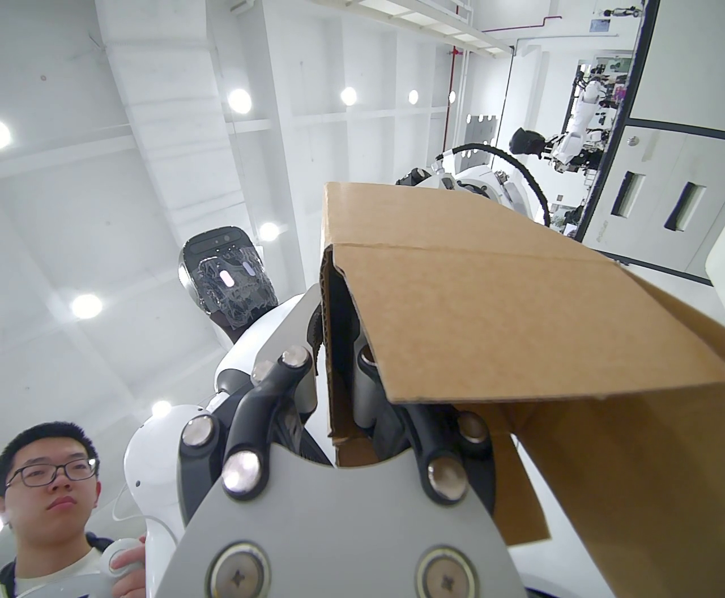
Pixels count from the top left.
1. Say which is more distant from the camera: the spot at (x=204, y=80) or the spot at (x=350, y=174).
The spot at (x=350, y=174).
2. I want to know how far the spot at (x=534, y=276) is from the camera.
10 cm.
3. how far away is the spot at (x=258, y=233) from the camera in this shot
396 cm.
